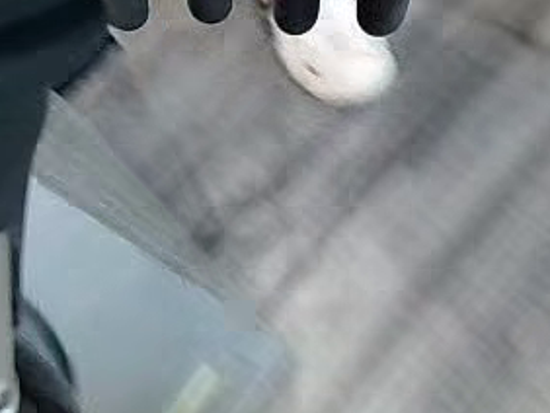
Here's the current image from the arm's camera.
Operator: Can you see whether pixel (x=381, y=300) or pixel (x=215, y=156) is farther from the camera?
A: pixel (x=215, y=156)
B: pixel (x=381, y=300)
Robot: A
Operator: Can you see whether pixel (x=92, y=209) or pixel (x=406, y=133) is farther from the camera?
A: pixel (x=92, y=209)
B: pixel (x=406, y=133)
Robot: B
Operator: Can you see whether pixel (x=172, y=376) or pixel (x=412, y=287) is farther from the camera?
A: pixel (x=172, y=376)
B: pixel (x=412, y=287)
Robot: B
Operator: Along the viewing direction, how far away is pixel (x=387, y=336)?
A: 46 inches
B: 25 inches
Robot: B
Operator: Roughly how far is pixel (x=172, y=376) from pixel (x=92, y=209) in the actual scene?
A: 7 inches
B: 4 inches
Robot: A
